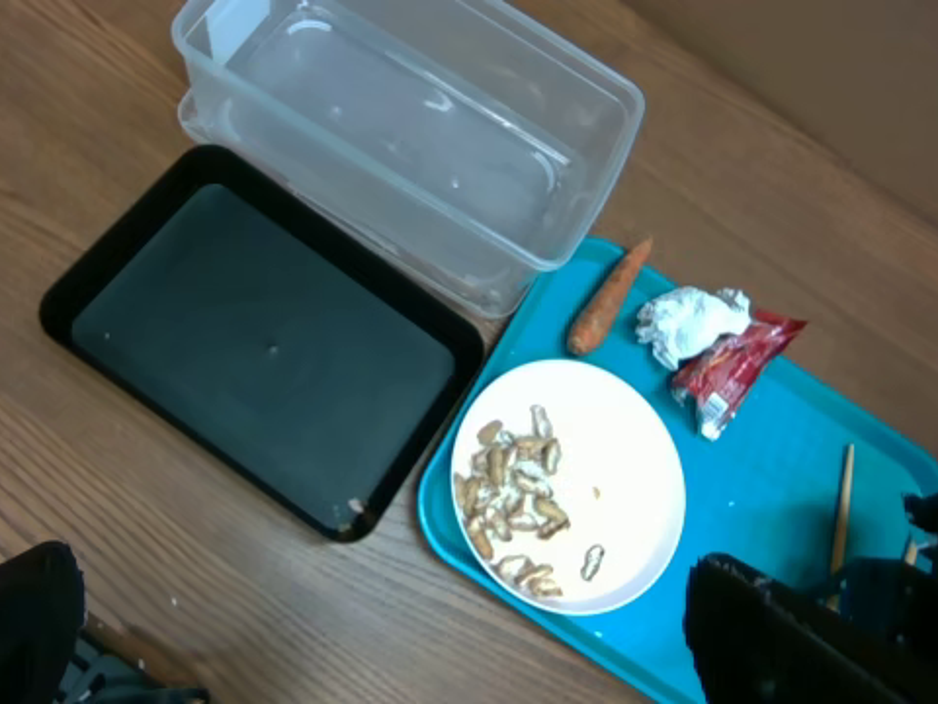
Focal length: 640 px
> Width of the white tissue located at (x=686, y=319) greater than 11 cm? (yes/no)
no
